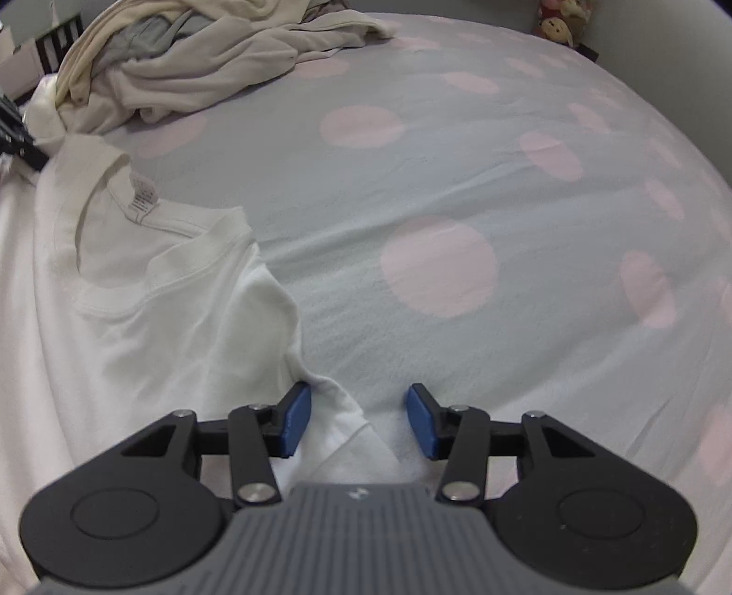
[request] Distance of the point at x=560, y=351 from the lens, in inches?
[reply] Looks like 6.7 inches.
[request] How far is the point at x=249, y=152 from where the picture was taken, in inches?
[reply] 9.5 inches or so.
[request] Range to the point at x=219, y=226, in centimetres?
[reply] Roughly 18.4 centimetres from the viewpoint.
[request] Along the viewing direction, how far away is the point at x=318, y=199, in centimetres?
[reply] The camera is 21.6 centimetres from the point at x=318, y=199.
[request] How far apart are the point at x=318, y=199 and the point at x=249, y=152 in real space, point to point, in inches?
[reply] The distance is about 3.2 inches.
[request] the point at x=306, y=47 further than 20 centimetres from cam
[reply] Yes.
